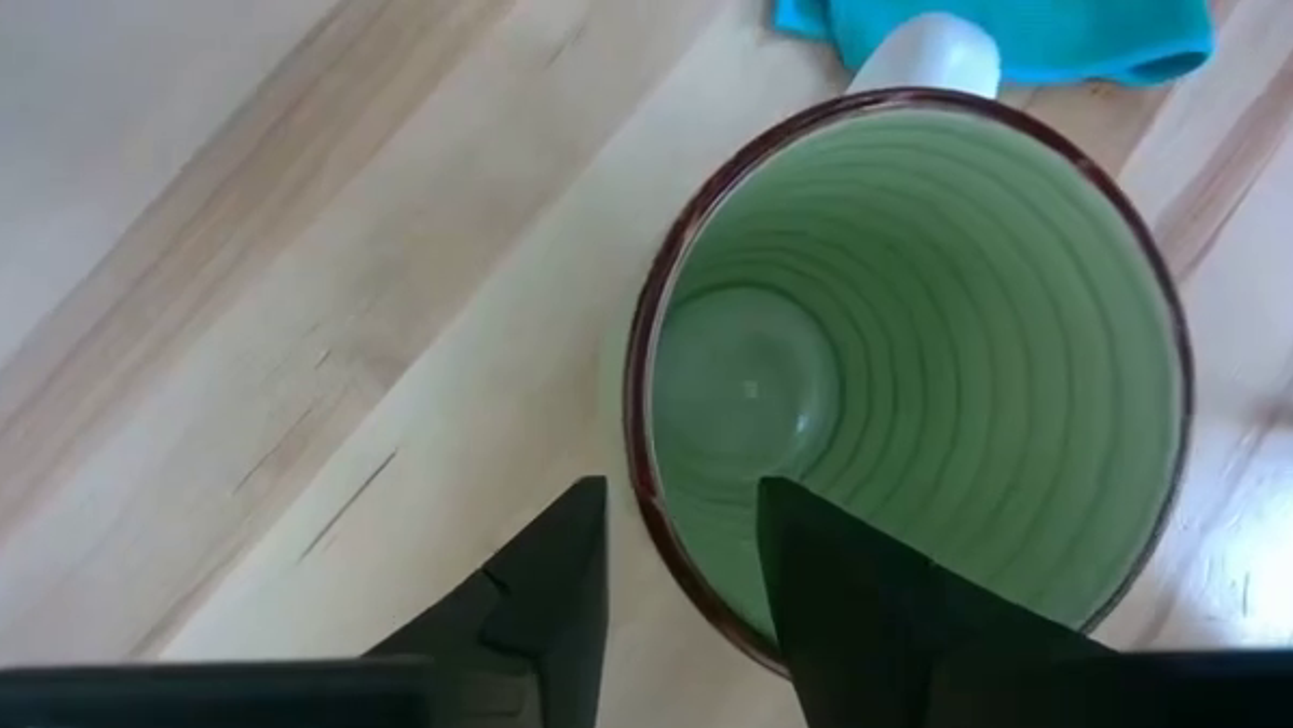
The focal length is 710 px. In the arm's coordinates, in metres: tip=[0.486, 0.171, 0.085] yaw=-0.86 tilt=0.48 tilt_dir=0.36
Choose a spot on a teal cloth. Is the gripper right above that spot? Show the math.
Teal cloth: pixel (1134, 42)
Spot straight below the gripper: (615, 483)
Error right in the image ≈ 0.169 m
Error up in the image ≈ 0.142 m
Image right, in the arm's axes = (cos(yaw), sin(yaw)) = (cos(-0.86), sin(-0.86)) = (0.652, -0.758)
Image up, in the arm's axes = (-sin(yaw), cos(yaw)) = (0.758, 0.652)
Move = error right * image right + error up * image up = 0.169 * (0.652, -0.758) + 0.142 * (0.758, 0.652) = (0.218, -0.036) m
Goal = tip + move = (0.486, 0.171) + (0.218, -0.036) = (0.704, 0.135) m
Distance to move = sqrt(0.218^2 + (-0.036)^2) = 0.221 m
Lined up (within 0.02 m)? 0.221 >= 0.02, so no
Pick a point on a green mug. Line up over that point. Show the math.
Green mug: pixel (907, 338)
Spot straight below the gripper: (615, 483)
Error right in the image ≈ 0.056 m
Error up in the image ≈ 0.035 m
Image right, in the arm's axes = (cos(yaw), sin(yaw)) = (cos(-0.86), sin(-0.86)) = (0.652, -0.758)
Image up, in the arm's axes = (-sin(yaw), cos(yaw)) = (0.758, 0.652)
Move = error right * image right + error up * image up = 0.056 * (0.652, -0.758) + 0.035 * (0.758, 0.652) = (0.063, -0.020) m
Goal = tip + move = (0.486, 0.171) + (0.063, -0.020) = (0.549, 0.151) m
Distance to move = sqrt(0.063^2 + (-0.020)^2) = 0.066 m
Already lined up (within 0.02 m)? 0.066 >= 0.02, so no
